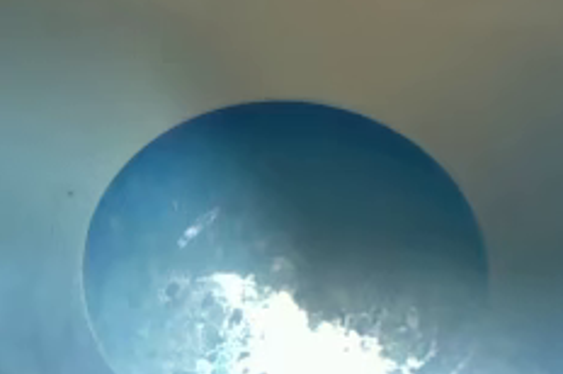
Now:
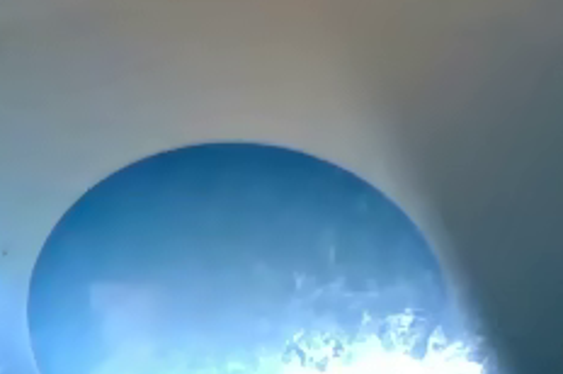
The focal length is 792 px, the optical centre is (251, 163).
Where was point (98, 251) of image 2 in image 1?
moved
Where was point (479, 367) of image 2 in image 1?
moved
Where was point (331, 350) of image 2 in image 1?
moved
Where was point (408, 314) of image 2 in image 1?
moved
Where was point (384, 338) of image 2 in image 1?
moved
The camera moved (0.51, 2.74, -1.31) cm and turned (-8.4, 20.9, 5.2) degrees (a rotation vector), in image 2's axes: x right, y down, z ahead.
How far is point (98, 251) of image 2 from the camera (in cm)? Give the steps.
In image 1: it moved, so can't triangulate
Estimated depth ≈ 7.5 cm
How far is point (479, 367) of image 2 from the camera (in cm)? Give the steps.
In image 1: it moved, so can't triangulate
Estimated depth ≈ 8.0 cm
